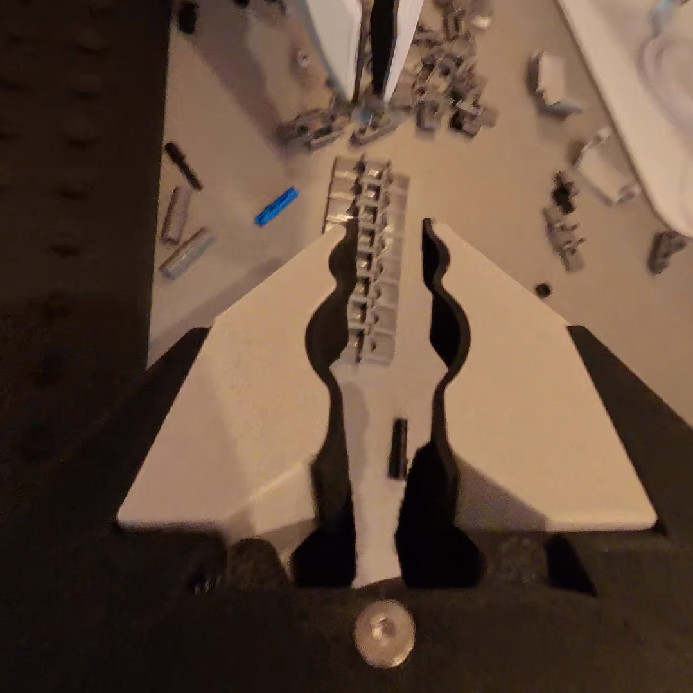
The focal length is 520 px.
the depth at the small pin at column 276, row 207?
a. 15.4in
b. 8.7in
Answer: b. 8.7in
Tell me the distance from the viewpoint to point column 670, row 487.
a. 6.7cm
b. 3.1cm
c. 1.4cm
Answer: a. 6.7cm
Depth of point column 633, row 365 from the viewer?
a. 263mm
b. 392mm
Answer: a. 263mm
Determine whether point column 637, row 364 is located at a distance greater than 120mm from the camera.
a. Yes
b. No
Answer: a. Yes
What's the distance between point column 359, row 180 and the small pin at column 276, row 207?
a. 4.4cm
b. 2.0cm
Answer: a. 4.4cm
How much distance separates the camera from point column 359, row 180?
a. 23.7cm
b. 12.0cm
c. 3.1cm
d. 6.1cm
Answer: a. 23.7cm
